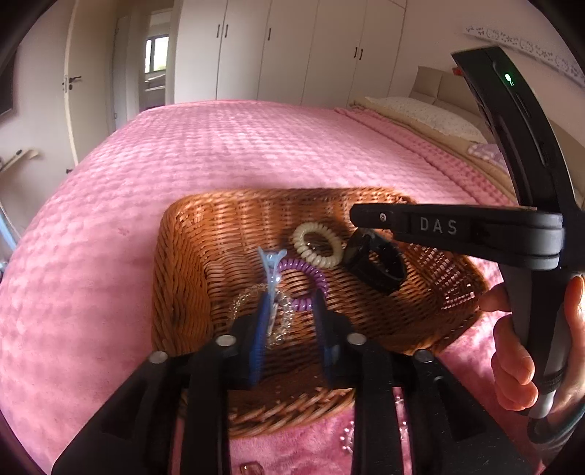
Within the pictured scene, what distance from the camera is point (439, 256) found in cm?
22.0

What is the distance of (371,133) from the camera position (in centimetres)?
82.8

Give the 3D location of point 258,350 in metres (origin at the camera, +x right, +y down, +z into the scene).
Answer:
(-0.012, 0.038, 0.072)

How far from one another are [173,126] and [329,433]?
2.548 ft

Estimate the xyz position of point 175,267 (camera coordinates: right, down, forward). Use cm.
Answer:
(-8.0, 1.8, 13.9)

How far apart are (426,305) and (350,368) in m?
0.190

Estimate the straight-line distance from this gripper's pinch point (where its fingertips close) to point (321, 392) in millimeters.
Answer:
57

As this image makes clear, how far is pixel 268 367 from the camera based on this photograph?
140 mm

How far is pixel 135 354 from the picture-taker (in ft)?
0.419

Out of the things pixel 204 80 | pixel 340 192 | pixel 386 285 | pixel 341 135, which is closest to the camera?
pixel 386 285

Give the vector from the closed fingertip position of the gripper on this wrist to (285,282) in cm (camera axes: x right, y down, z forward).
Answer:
(-0.6, 0.0, 6.2)

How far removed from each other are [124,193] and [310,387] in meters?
0.359

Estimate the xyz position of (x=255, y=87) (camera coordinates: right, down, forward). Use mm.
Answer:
(-312, -1294, 1556)

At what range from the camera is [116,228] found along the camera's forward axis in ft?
0.722

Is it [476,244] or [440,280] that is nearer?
[476,244]

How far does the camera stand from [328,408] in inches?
3.34

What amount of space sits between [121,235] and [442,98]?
1943mm

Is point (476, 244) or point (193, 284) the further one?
point (193, 284)

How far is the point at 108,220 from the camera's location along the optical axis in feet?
0.750

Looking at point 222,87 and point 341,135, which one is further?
point 222,87

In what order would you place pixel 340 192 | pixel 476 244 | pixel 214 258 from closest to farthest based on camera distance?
pixel 476 244 < pixel 214 258 < pixel 340 192

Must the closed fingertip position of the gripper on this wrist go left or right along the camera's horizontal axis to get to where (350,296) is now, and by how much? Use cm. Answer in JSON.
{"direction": "right", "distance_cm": 5.3}

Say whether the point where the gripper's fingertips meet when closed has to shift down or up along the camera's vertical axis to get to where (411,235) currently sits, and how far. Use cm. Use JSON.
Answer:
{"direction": "up", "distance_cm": 3.8}

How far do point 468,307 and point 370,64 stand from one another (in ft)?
7.883

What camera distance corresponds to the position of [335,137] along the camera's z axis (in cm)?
64.3

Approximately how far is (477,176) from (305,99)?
5.408 ft

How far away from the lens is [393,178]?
1.541ft
